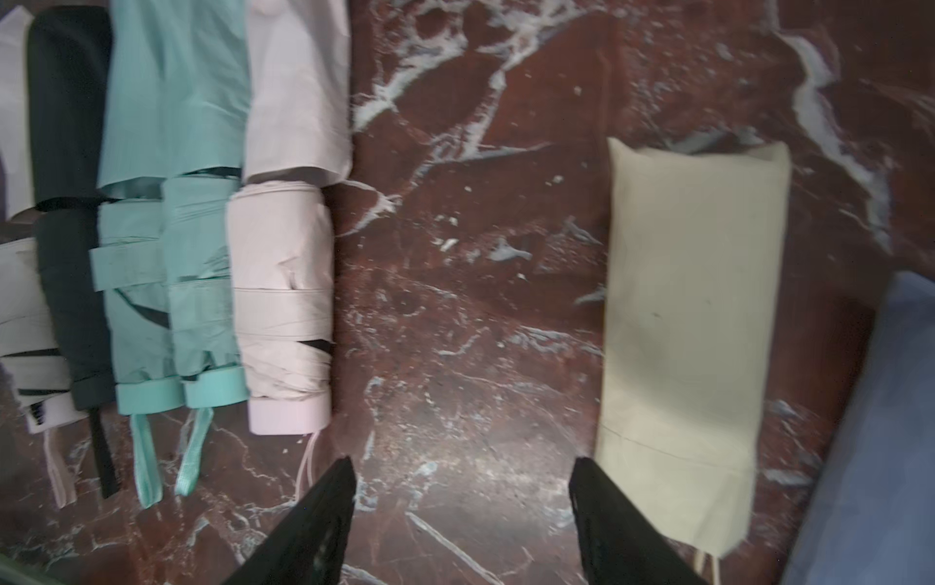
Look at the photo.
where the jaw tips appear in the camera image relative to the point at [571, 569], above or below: Above
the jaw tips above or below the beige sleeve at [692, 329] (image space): Below
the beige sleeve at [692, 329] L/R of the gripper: Right
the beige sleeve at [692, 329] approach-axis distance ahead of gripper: 0.057 m
